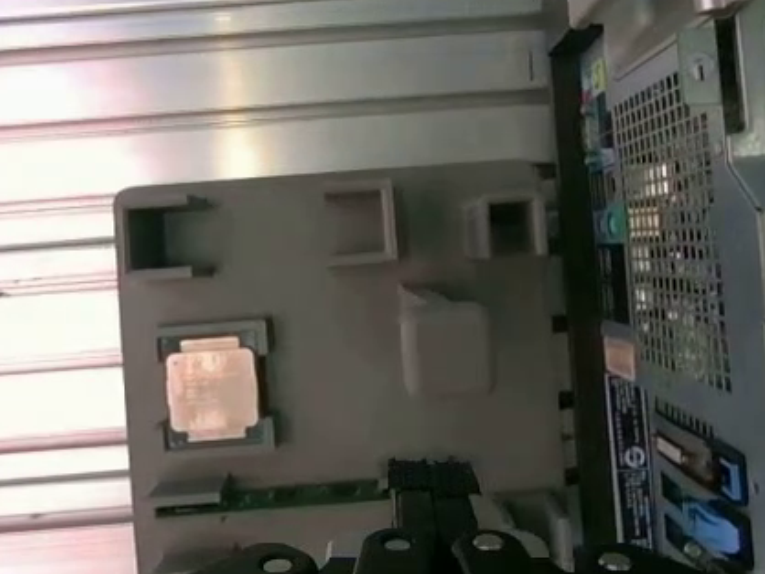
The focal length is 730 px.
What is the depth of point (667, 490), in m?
0.34
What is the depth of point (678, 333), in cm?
27.0
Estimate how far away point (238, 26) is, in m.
0.38
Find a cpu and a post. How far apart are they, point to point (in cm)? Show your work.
Cpu: at (209, 384), depth: about 34.7 cm
Post: at (445, 337), depth: about 22.7 cm
Gap across the image: about 11.2 cm
Depth gap = 34.7 - 22.7 = 12.0 cm
Straight-line distance = sqrt(gap across the image^2 + depth gap^2) = sqrt(11.2^2 + 12.0^2) = 16.4 cm
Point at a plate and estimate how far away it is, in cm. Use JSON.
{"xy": [323, 351], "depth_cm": 36.3}
